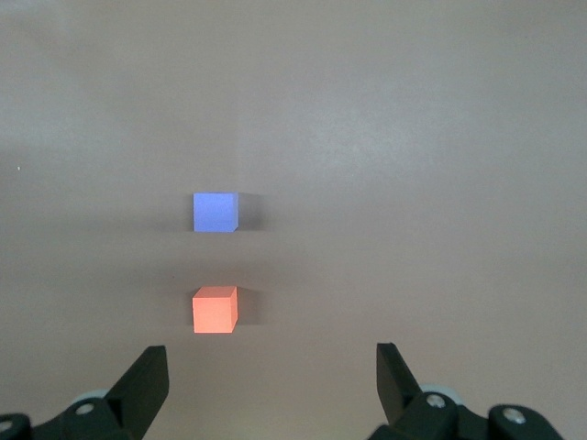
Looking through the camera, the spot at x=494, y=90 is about 0.58 m away.
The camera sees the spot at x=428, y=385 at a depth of 0.66 m.
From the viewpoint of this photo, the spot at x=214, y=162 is 0.60 m away.
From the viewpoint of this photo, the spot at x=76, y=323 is 0.64 m away.
